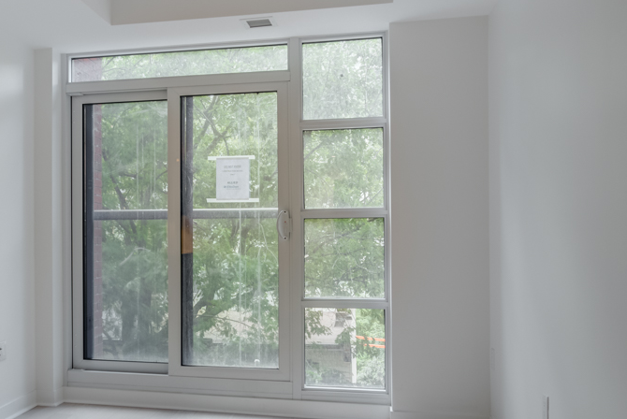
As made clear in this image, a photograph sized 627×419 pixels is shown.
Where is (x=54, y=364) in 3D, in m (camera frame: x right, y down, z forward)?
(-1.75, 1.05, 4.39)

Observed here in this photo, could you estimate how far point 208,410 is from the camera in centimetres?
447

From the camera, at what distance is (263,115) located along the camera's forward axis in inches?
182

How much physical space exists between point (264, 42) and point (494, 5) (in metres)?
1.40

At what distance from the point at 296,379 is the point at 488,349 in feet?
3.87

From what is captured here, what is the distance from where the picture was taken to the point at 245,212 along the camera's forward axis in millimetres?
4598

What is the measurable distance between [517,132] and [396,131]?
87cm

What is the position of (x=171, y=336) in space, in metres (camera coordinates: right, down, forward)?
(-0.97, 0.86, 4.54)

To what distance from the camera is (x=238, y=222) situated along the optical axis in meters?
4.59

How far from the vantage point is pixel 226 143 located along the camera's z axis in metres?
4.63

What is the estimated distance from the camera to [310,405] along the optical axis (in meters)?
4.46

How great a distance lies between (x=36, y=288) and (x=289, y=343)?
68.7 inches

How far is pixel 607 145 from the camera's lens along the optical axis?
7.74 ft

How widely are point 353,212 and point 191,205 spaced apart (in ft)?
3.51

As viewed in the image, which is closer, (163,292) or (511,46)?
(511,46)

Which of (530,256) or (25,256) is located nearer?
(530,256)

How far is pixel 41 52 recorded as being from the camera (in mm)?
4502

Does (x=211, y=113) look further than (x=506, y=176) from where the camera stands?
Yes

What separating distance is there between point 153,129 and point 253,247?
107 cm

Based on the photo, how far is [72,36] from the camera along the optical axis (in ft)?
13.9

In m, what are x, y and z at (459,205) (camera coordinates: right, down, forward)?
(0.81, -0.02, 4.30)
